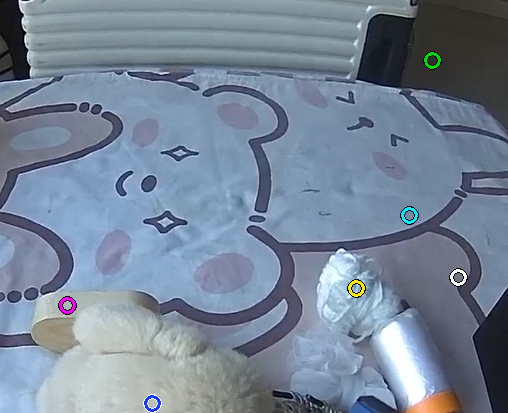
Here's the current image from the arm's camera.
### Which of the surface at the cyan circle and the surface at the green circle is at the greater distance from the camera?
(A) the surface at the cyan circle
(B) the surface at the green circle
B

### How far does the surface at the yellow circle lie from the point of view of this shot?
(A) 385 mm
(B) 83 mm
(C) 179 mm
A

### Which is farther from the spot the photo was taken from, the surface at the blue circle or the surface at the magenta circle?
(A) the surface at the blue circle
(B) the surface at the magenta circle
B

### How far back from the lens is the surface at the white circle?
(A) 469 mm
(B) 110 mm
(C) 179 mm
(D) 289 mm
A

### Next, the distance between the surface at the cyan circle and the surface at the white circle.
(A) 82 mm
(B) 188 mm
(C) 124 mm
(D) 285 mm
A

